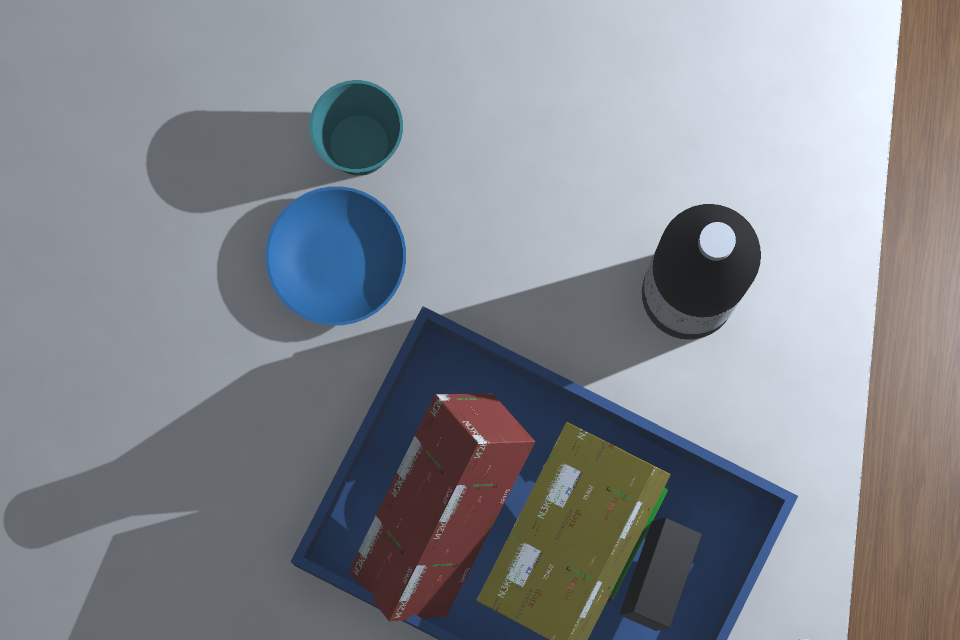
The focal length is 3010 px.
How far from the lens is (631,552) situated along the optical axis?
2695 millimetres

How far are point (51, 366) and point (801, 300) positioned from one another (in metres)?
0.70

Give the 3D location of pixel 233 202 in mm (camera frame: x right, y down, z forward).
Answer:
(-231, -110, 2819)

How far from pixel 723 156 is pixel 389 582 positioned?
517 mm

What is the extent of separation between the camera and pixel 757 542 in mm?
2778

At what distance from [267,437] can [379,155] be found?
28.4 cm

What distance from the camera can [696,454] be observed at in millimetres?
2716

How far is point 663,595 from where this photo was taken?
2.69 meters

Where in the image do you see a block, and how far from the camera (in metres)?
(660, 574), 2.697 metres

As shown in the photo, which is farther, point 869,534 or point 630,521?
point 869,534

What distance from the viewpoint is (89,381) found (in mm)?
2795

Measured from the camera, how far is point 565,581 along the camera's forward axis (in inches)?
104.03

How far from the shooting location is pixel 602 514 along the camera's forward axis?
2.64 m

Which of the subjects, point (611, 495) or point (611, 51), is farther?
point (611, 51)

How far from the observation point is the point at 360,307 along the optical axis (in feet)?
9.16

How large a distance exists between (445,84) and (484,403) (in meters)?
0.35

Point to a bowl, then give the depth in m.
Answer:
[335, 255], 2.809 m

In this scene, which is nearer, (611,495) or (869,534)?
(611,495)

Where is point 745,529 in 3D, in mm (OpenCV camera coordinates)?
(245, 193, 2779)
